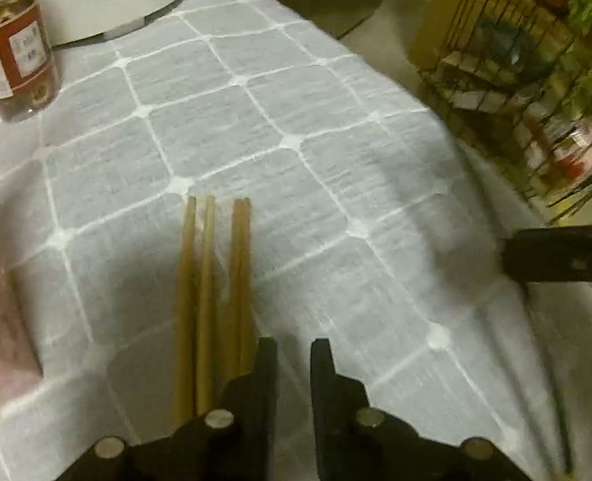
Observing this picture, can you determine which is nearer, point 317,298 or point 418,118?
point 317,298

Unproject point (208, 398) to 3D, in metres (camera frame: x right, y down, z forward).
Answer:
(-0.035, 0.063, 0.130)

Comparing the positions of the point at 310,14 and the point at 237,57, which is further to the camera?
the point at 310,14

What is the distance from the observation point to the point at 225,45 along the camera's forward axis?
0.257 meters

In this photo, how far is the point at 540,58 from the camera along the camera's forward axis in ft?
0.978

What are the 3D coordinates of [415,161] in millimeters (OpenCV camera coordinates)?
(78, -53, 221)

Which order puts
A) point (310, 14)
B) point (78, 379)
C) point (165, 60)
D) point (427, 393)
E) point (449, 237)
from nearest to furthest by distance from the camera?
point (78, 379), point (427, 393), point (449, 237), point (165, 60), point (310, 14)

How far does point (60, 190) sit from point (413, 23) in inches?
54.47

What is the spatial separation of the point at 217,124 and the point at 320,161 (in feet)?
0.226

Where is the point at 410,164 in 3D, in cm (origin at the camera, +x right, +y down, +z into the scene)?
(7.4, -5.0, 21.9)

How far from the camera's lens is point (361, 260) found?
0.583ft

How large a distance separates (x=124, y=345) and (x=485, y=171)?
25.3cm

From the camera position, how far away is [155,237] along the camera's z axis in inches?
6.55

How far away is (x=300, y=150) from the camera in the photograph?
21.0 cm

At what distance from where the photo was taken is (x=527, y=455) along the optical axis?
0.429ft

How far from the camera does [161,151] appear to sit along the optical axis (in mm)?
194

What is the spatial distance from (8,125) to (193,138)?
0.501ft

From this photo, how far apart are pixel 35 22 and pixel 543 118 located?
0.492 m

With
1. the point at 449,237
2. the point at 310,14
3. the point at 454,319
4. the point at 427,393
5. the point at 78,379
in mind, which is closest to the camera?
the point at 78,379

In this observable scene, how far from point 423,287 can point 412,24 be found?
1331mm

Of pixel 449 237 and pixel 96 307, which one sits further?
pixel 449 237

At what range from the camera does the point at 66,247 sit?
155 millimetres

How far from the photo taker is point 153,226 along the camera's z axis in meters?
0.169
